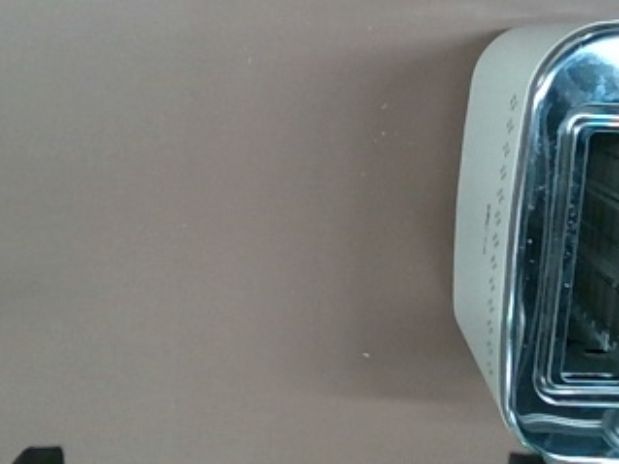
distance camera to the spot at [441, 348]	59.8 cm
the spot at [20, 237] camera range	58.0 cm
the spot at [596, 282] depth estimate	44.5 cm
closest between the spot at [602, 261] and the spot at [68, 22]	The spot at [602, 261]
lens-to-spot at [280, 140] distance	55.9 cm
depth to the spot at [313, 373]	60.4 cm
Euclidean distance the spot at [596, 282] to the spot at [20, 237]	41.5 cm
